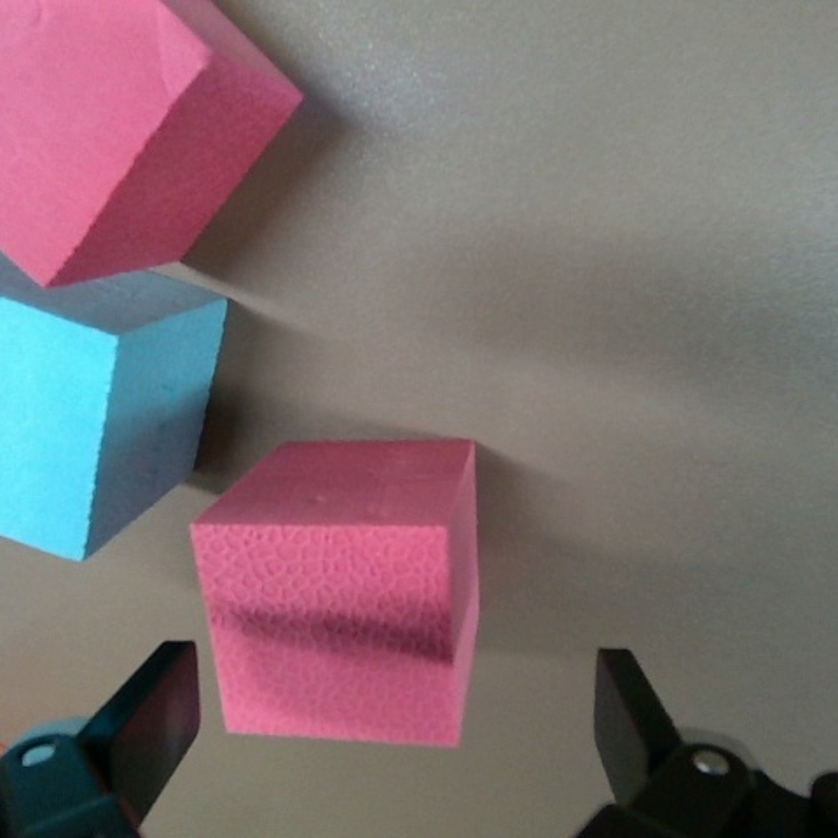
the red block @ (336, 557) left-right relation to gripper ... Left.
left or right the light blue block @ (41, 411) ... Left.
